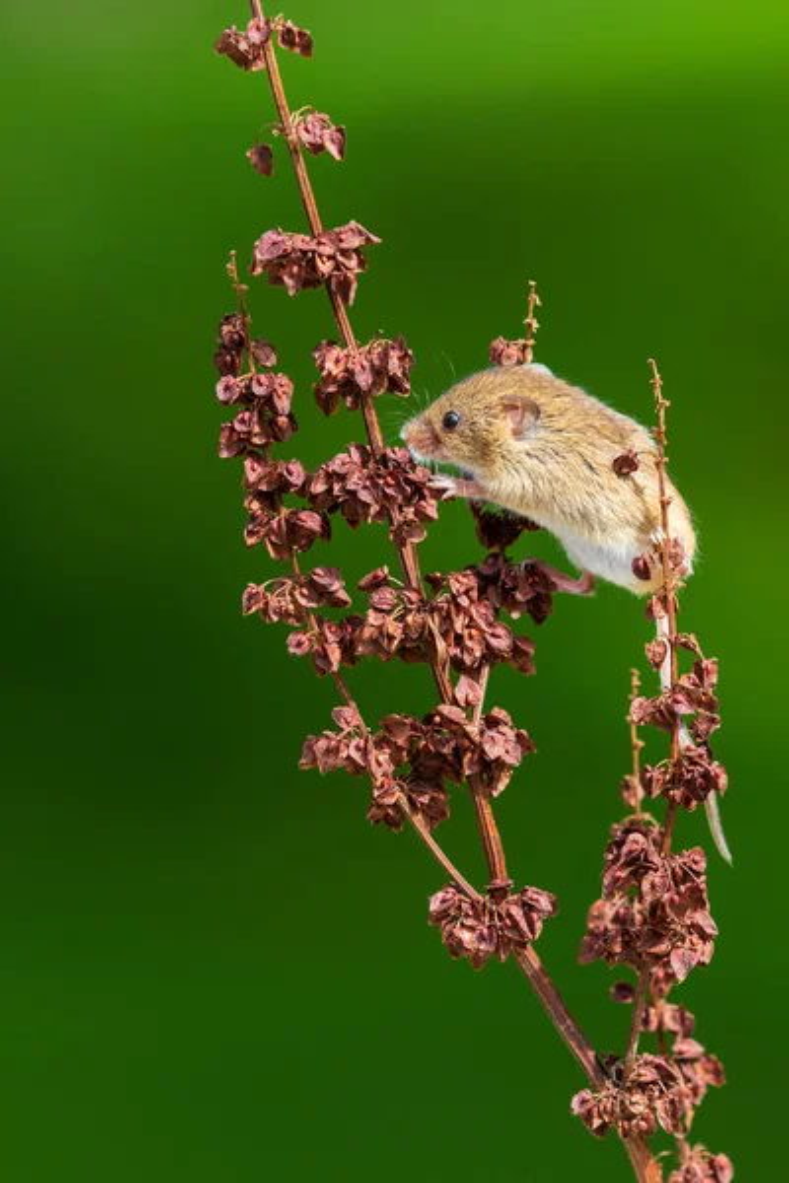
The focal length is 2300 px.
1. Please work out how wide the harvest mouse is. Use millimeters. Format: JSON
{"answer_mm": 27}
